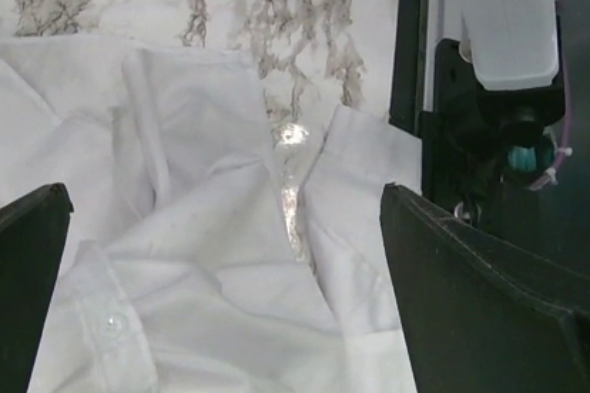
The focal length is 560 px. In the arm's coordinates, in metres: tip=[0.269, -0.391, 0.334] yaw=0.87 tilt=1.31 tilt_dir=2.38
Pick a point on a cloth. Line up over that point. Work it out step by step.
Cloth: at (240, 210)
Going straight down, the gripper lands at: (166, 291)
Offset right in the picture ≈ 0.055 m
Offset up in the picture ≈ 0.067 m
Picture right, in the arm's axes = (cos(yaw), sin(yaw)) = (cos(0.87), sin(0.87)) = (0.645, 0.764)
Picture up, in the arm's axes = (-sin(yaw), cos(yaw)) = (-0.764, 0.645)
Move = offset right · picture right + offset up · picture up = 0.055 · (0.645, 0.764) + 0.067 · (-0.764, 0.645) = (-0.016, 0.085) m
Target = tip + move = (0.269, -0.391) + (-0.016, 0.085) = (0.253, -0.306) m
Distance to move = √((-0.016)² + 0.085²) = 0.086 m
Lined up before the move (within 0.02 m)? 0.086 ≥ 0.02, so no
